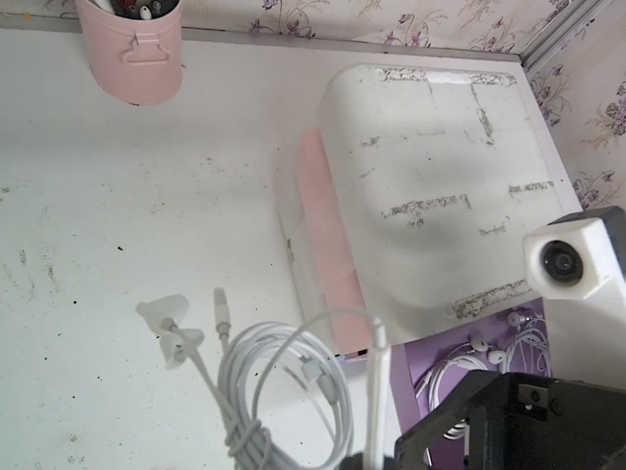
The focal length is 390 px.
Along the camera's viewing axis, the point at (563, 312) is 0.17 metres out.
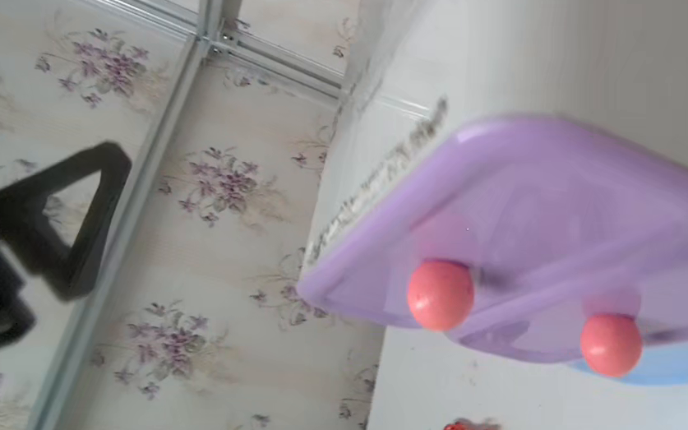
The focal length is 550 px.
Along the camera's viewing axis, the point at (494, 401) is 0.49 metres out.
